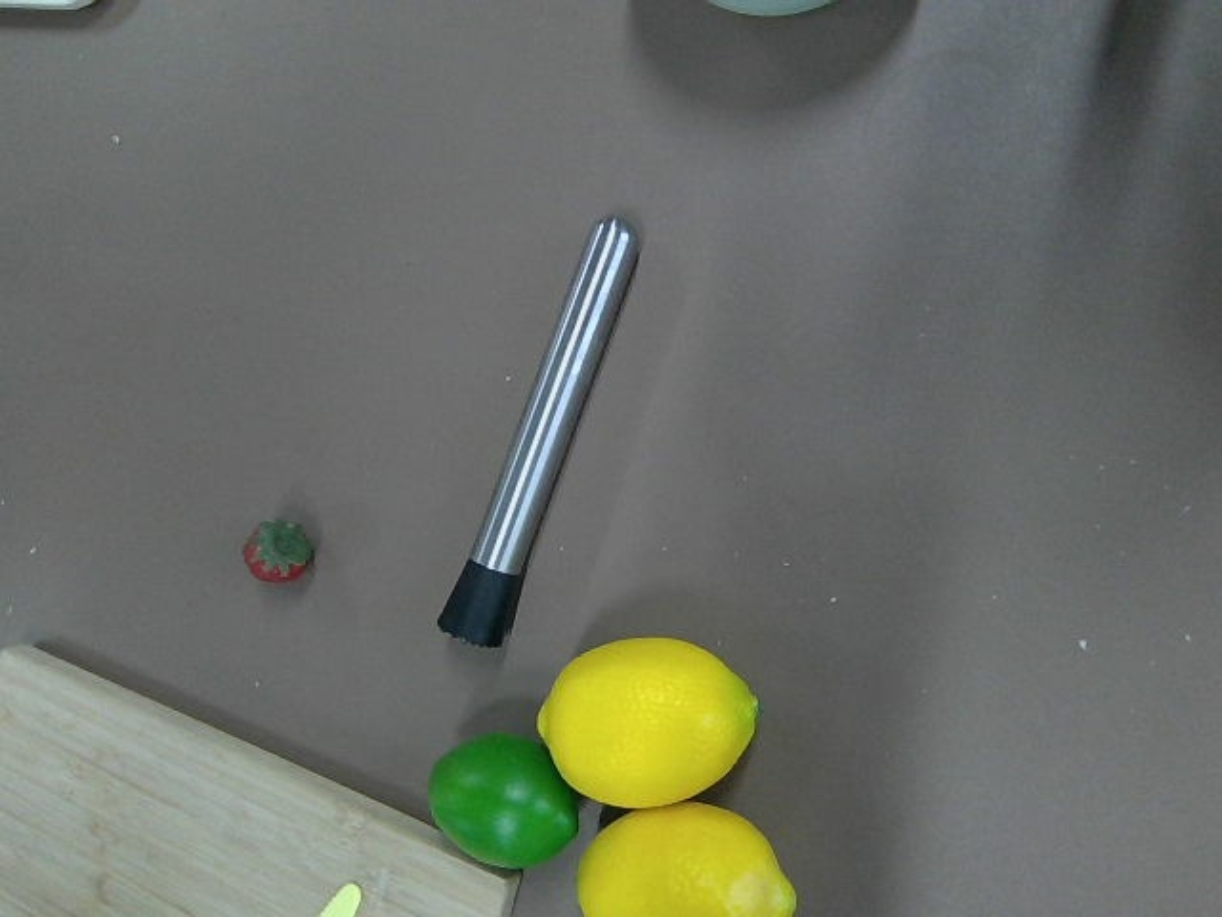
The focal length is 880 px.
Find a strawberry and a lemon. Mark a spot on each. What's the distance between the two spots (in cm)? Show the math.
Strawberry: at (277, 553), depth ≈ 43.8 cm
Lemon: at (646, 717), depth ≈ 34.4 cm
Offset in the image plane ≈ 18.7 cm
Depth offset = 43.8 - 34.4 = 9.4 cm
Straight-line distance = √(offset in the image plane² + depth offset²) = √(18.7² + 9.4²) = 20.9 cm
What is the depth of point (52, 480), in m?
0.518
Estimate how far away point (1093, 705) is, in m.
0.347
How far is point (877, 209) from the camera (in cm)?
38.8
